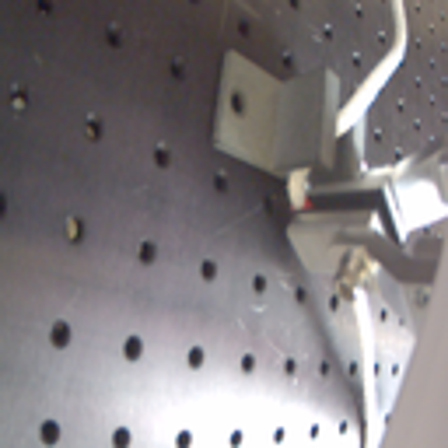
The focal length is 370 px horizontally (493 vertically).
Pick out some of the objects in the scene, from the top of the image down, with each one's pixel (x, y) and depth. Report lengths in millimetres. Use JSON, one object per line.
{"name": "metal angle bracket", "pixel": [271, 124], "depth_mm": 144}
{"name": "white cable", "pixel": [362, 313], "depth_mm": 187}

